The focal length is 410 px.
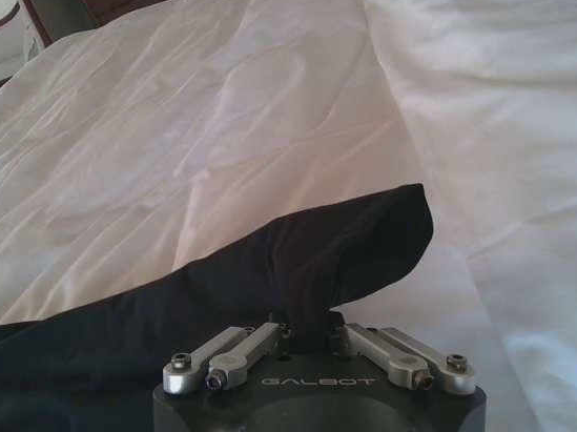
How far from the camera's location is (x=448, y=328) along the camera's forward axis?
26.4 centimetres

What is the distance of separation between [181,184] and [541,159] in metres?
0.386

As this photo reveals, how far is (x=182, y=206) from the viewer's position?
471 mm

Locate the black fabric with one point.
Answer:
(269, 274)

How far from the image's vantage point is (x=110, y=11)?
281.2 cm

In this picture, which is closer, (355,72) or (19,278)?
(19,278)

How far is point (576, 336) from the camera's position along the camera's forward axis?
191 mm

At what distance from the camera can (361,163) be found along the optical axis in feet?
1.288

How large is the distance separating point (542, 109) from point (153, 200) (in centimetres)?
41.6

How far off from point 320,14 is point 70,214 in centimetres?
54.0

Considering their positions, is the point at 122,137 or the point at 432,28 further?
the point at 122,137

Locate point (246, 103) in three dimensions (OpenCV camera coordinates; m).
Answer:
(-0.060, -0.159, 0.587)

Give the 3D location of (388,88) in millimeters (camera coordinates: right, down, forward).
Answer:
(120, -153, 497)

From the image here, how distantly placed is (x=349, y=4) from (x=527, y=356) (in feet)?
2.388

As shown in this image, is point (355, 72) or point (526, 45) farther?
point (355, 72)

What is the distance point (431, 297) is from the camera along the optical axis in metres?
0.282

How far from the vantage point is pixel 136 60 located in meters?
0.962

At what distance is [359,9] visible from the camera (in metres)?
0.747
